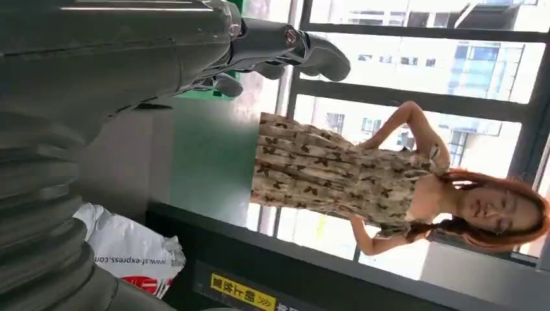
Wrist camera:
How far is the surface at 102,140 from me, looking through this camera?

299 millimetres.

